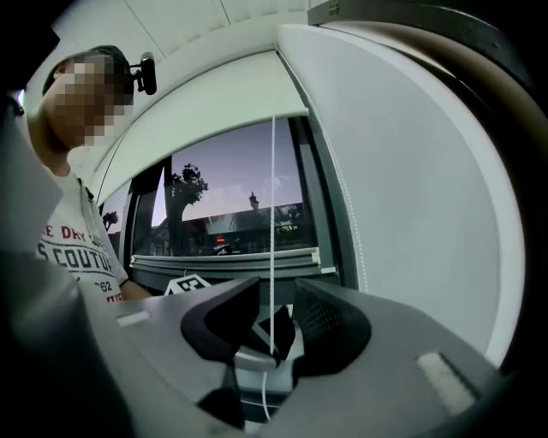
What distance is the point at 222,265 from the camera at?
0.315 m
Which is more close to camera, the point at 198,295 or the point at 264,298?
The point at 198,295
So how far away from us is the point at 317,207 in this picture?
0.300 m
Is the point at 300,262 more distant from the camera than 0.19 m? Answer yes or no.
Yes
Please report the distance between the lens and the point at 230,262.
0.315 m
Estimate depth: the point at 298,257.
0.294 m
